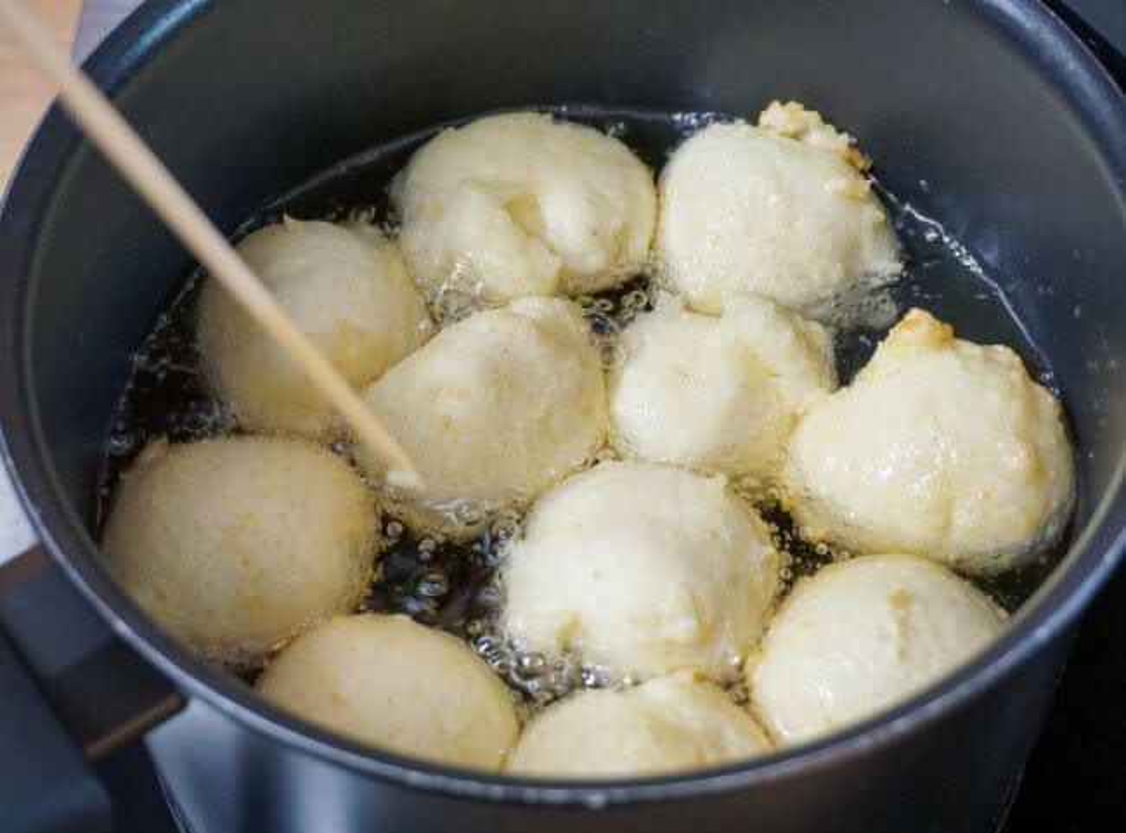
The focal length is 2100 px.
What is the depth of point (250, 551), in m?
0.373
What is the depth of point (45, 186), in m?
0.365
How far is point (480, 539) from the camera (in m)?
0.391
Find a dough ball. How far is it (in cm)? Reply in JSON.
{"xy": [936, 456], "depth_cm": 38.4}
